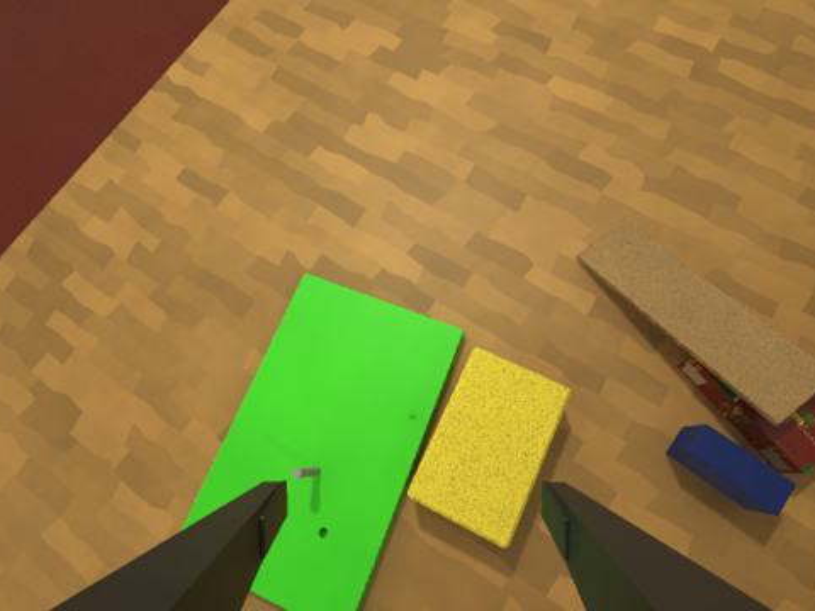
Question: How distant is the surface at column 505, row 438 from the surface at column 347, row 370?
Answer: About 12 cm

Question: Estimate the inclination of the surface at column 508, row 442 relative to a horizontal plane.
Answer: About 0 degrees

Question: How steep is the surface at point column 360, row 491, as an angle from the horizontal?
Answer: About 0 degrees

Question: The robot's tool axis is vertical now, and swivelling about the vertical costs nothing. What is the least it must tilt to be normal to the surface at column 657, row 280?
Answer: About 15 degrees

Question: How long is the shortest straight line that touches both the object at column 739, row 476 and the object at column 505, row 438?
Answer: About 7 cm

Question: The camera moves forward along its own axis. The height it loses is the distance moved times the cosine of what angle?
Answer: About 18 degrees

